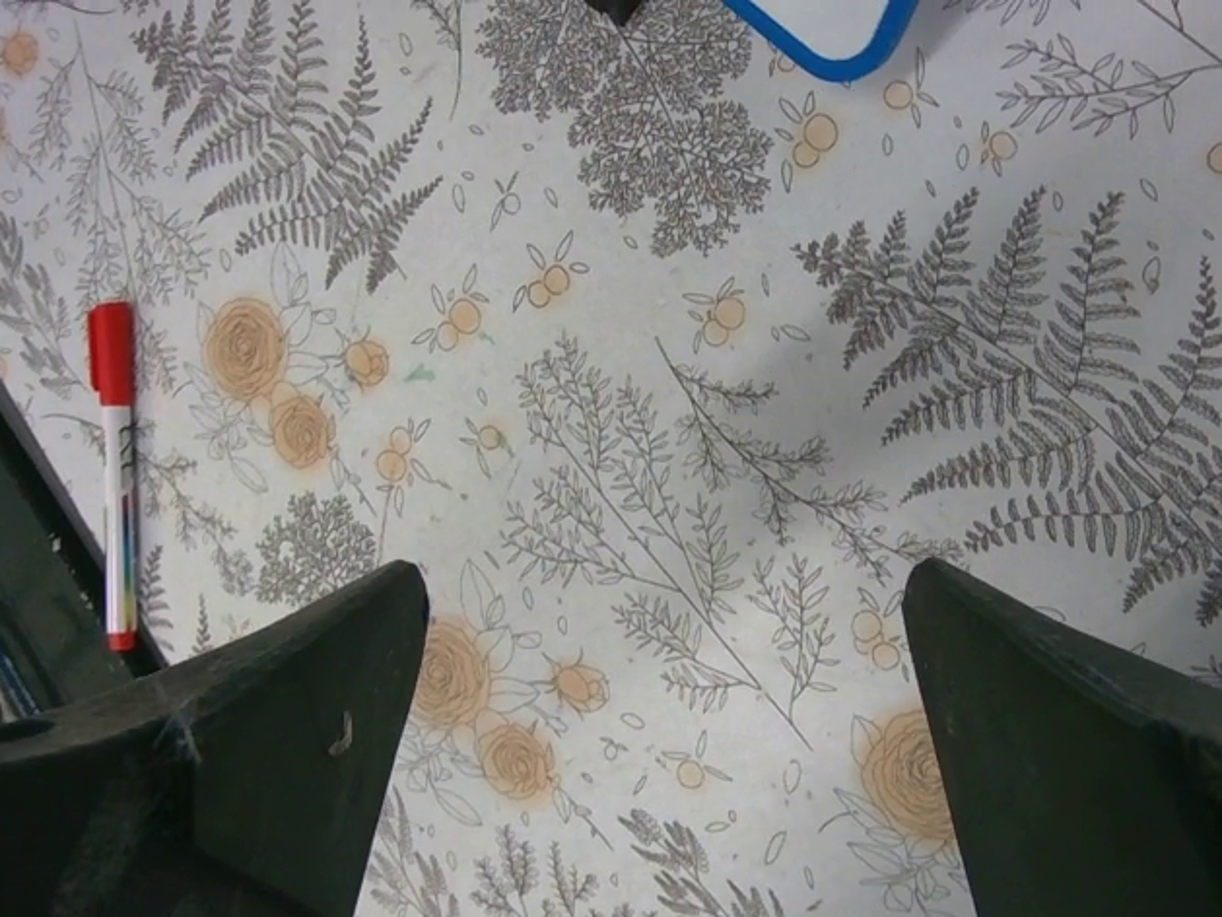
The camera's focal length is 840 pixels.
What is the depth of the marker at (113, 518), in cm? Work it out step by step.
Actual size ≈ 14.0 cm
Edges: (110, 304), (115, 649)
Apparent size = √((115 − 110)² + (649 − 304)²) = 345 px
Depth = focal length × actual size ÷ apparent size = 840 × 14.0 ÷ 345 = 34.1 cm
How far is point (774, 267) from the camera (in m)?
0.26
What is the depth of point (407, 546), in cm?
30.5
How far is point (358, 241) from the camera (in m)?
0.30
